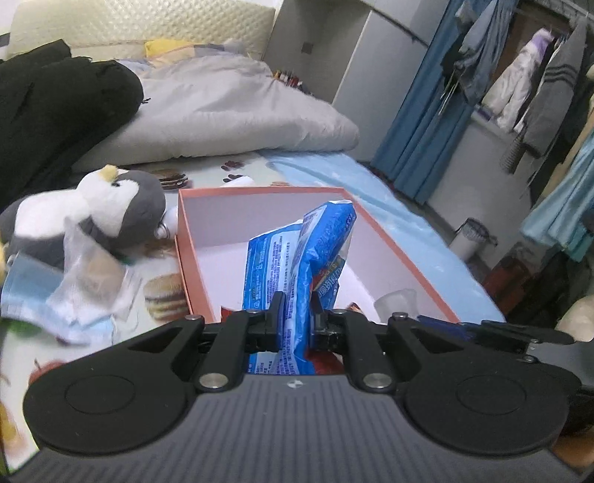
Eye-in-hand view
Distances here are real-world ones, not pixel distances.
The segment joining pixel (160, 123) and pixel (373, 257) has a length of 0.5 m.
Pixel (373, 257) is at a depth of 0.5 m.
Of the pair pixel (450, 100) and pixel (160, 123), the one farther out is pixel (450, 100).
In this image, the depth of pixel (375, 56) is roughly 1.6 m.
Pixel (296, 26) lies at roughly 1.6 m from the camera.
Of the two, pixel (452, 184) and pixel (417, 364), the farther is pixel (452, 184).
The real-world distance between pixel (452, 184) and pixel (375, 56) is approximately 1.2 m.
